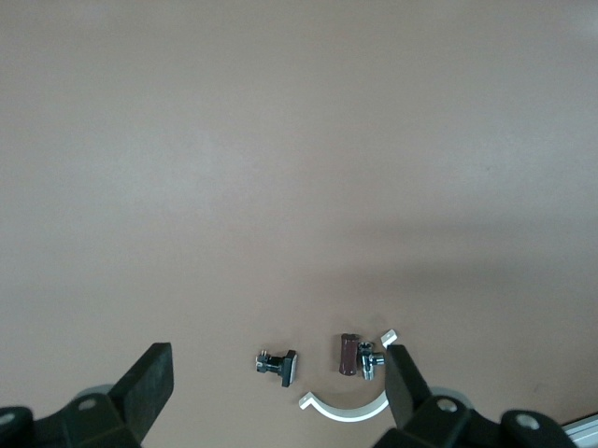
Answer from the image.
Relative to the camera, the spot at pixel (428, 278) sits at a depth of 59.7 cm.
From where the picture was taken, the spot at pixel (387, 32) is about 56.3 cm away.
The spot at pixel (306, 238) and the spot at pixel (250, 361) sit about 22.9 cm from each other.
From the lens, the spot at pixel (424, 341) is about 60.6 cm away.
